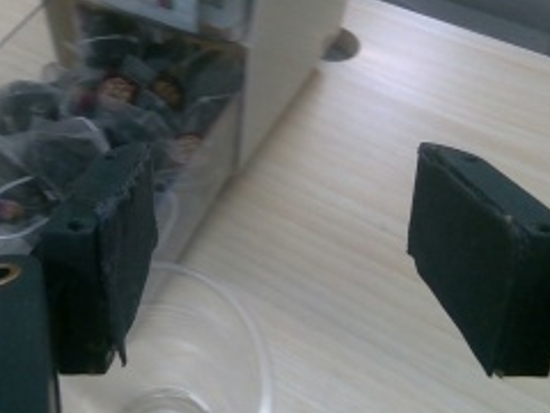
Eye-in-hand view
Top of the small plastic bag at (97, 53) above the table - 7.3 centimetres
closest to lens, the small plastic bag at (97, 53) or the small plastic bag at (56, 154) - the small plastic bag at (56, 154)
